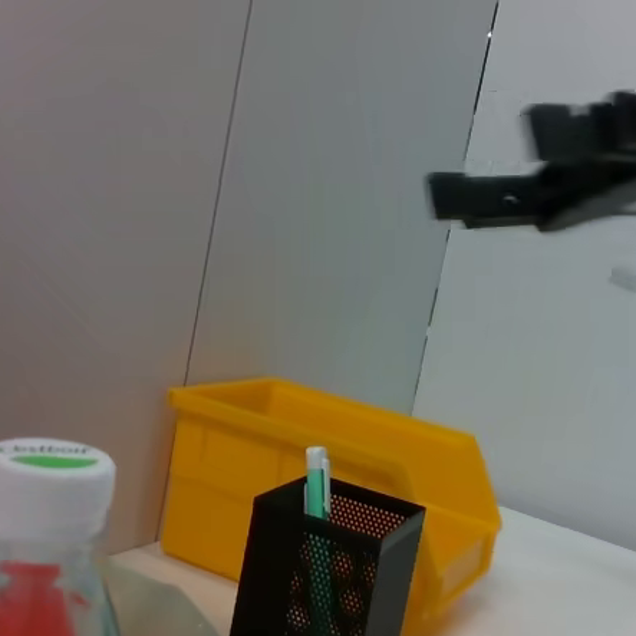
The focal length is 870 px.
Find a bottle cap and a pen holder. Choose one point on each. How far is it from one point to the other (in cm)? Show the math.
Bottle cap: pixel (45, 488), depth ≈ 21.0 cm
Pen holder: pixel (326, 582), depth ≈ 43.3 cm
Difference in the image plane ≈ 9.9 cm
Depth difference = 43.3 - 21.0 = 22.3 cm
Straight-line distance = sqrt(difference in the image plane^2 + depth difference^2) = sqrt(9.9^2 + 22.3^2) = 24.4 cm
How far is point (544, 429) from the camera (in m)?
0.951
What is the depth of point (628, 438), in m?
0.918
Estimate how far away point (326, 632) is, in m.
0.435
